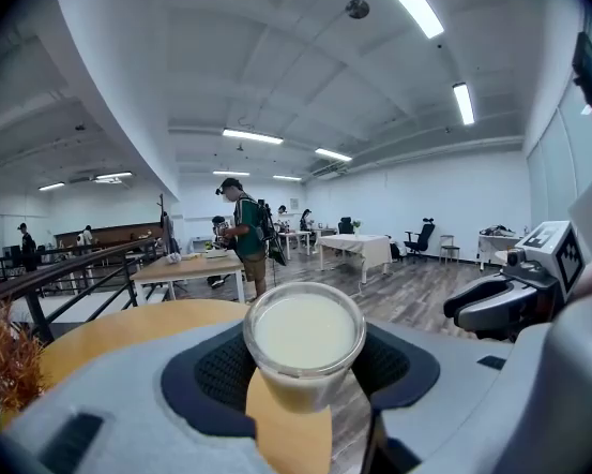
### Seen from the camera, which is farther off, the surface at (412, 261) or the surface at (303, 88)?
The surface at (412, 261)

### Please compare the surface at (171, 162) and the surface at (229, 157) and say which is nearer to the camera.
The surface at (171, 162)

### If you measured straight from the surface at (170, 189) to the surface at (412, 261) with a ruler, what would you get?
Approximately 667cm

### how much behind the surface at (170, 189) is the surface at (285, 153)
Approximately 159cm

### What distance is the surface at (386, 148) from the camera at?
Approximately 408cm

